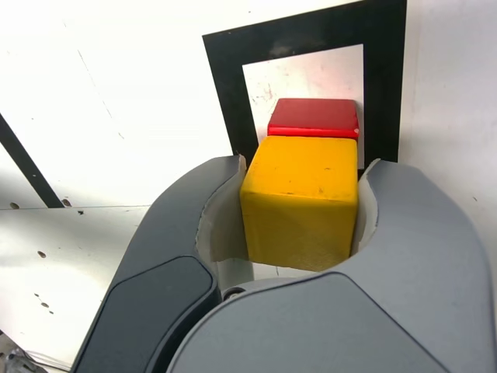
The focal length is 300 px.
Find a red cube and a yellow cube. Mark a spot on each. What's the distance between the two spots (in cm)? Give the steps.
Red cube: at (314, 117), depth ≈ 14.2 cm
Yellow cube: at (300, 200), depth ≈ 10.3 cm
Difference in the image plane ≈ 4.0 cm
Depth difference = 14.2 - 10.3 = 3.9 cm
Total distance = √(difference in the image plane² + depth difference²) = √(4.0² + 3.9²) = 5.6 cm
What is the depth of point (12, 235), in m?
0.32
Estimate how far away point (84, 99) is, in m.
0.20
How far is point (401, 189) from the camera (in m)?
0.09
